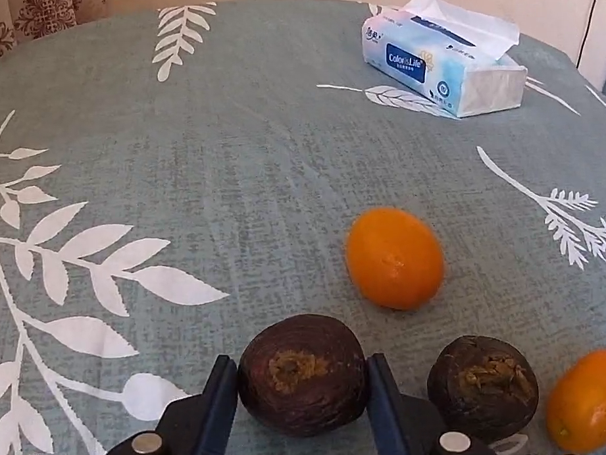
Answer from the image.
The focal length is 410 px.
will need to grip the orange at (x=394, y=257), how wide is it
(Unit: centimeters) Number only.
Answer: 4.2
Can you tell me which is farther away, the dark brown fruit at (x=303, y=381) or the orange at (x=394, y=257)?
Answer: orange
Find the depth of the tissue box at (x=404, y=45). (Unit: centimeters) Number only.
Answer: 28.8
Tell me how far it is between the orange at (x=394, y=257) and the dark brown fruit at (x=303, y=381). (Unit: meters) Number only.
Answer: 0.063
